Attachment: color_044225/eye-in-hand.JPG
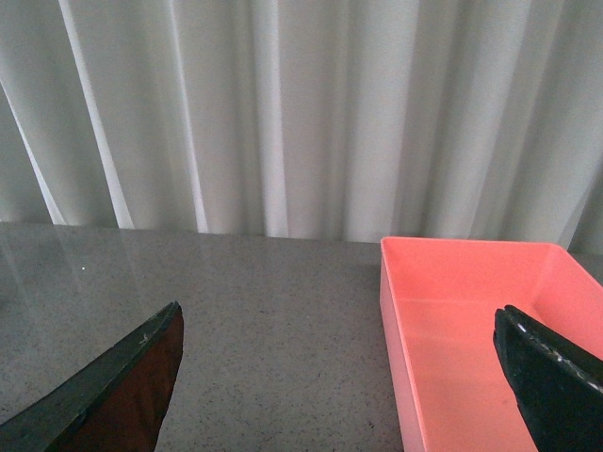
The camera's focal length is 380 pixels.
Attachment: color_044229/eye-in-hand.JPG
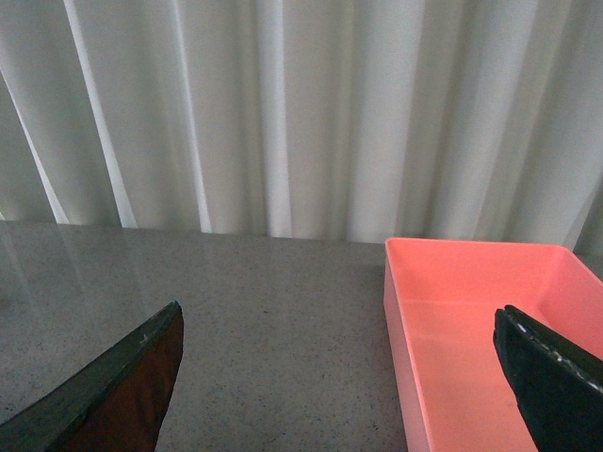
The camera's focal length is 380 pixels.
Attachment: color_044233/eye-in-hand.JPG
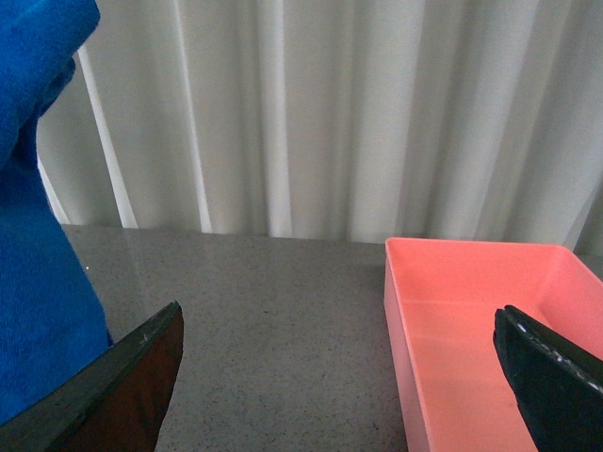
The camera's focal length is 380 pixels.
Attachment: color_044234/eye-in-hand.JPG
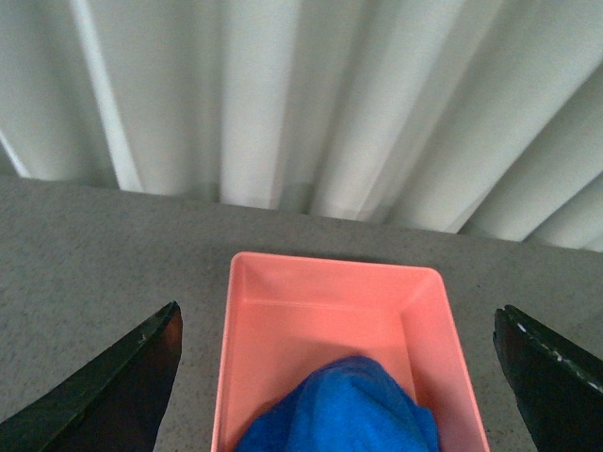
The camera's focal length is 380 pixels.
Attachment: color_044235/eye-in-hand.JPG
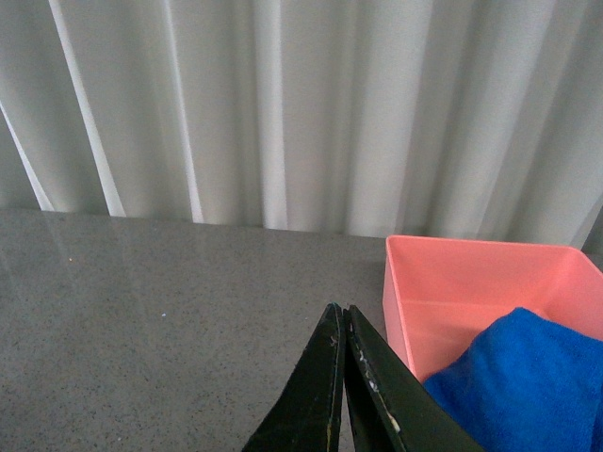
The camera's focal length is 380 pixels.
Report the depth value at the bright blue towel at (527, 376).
32.6 centimetres.
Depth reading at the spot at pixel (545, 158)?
60.3 centimetres.
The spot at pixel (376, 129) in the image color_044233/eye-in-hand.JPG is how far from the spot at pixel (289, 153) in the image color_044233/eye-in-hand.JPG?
14.7 centimetres.
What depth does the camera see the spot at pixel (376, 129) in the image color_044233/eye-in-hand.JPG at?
60.9 centimetres.
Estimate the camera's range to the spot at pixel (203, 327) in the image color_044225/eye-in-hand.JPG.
51.0 centimetres.
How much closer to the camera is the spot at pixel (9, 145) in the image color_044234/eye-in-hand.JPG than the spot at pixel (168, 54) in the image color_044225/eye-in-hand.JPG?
11.1 centimetres.
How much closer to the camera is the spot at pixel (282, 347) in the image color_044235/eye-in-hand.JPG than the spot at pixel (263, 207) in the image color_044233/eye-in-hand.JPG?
28.1 centimetres.
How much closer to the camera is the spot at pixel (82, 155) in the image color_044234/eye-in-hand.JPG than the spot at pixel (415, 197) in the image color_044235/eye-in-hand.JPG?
10.8 centimetres.
